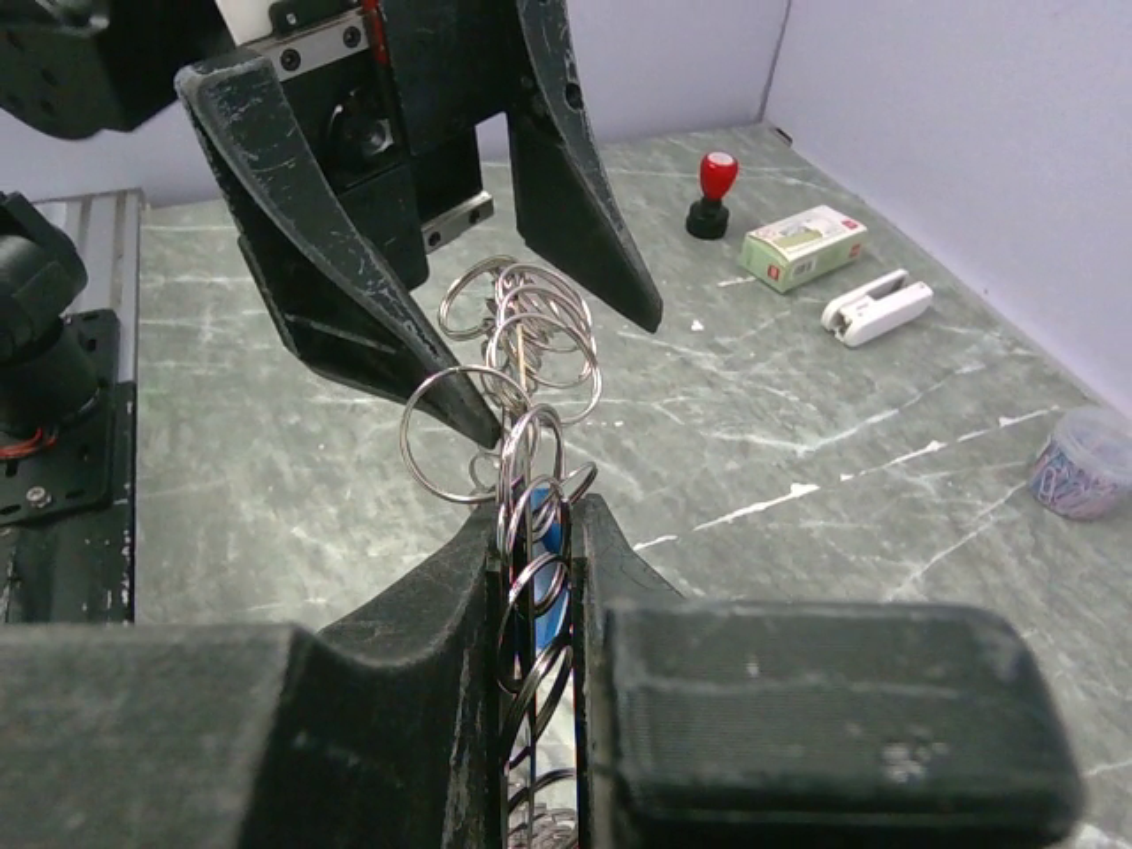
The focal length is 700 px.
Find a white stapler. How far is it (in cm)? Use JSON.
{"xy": [887, 301], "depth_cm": 58.7}
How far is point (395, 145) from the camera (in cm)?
21.7
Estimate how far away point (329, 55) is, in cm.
18.8
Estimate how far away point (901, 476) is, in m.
0.495
